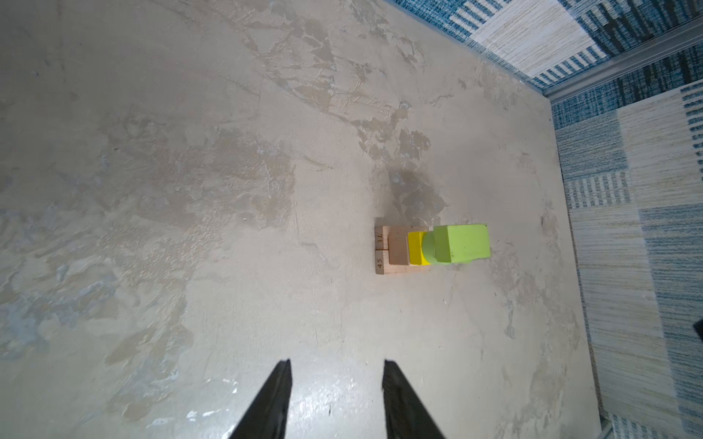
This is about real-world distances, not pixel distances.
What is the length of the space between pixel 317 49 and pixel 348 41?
0.050m

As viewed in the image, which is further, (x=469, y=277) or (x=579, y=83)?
(x=579, y=83)

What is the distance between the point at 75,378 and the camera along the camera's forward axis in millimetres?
152

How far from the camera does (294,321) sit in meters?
0.224

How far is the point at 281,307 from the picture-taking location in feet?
0.721

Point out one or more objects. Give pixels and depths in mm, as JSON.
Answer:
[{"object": "yellow bar", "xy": [416, 249], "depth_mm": 238}, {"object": "lime green bar", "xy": [462, 243], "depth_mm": 216}]

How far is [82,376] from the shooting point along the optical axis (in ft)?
0.504

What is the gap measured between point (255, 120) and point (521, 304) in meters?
0.495

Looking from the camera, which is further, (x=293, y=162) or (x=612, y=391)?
(x=612, y=391)

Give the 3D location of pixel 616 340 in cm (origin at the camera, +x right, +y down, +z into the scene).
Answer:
(62.1, 26.6, 54.8)

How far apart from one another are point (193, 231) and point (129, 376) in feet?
0.320

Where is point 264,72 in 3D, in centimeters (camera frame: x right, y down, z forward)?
(-7.2, -12.8, 24.1)

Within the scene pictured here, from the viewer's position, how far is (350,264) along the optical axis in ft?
0.855

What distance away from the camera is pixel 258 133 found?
23.0 centimetres

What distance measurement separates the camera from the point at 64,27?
171 millimetres

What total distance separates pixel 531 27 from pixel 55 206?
697 mm

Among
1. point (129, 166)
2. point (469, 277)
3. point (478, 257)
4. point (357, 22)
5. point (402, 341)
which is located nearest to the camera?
point (129, 166)

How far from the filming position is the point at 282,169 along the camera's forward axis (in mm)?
237
